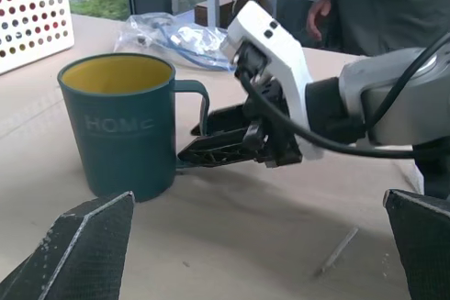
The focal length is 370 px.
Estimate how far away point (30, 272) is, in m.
0.06
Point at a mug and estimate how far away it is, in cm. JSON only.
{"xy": [116, 138], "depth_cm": 25.0}
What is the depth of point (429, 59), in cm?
20.8
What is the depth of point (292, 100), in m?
0.23
